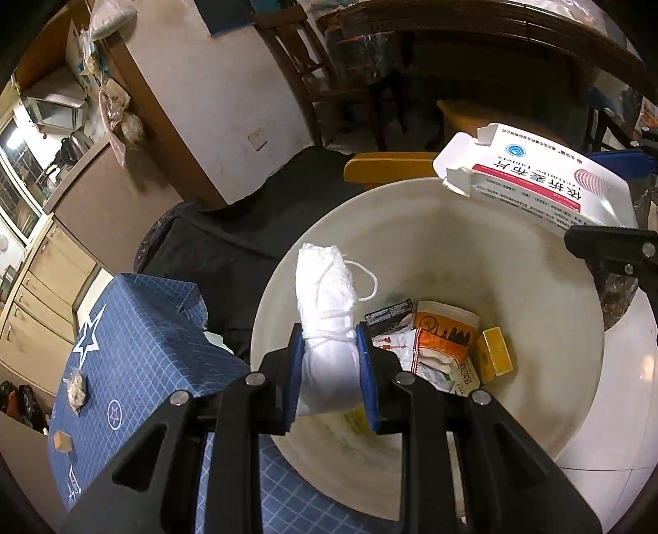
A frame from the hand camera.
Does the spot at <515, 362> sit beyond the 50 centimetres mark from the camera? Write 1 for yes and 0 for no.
0
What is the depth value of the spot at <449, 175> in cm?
11.9 centimetres.
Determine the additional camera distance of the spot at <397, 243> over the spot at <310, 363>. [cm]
15.2 centimetres.
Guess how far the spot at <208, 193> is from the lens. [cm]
95.5 centimetres.
